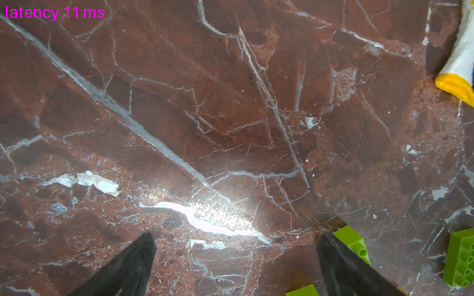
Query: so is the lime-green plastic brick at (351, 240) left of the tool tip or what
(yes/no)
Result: no
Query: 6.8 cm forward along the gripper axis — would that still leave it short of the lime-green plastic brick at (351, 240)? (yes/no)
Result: no
